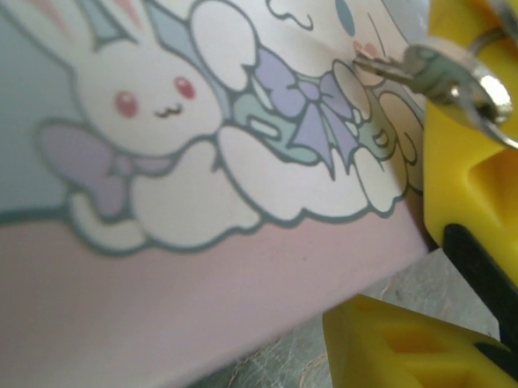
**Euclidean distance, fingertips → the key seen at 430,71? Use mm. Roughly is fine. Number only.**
73

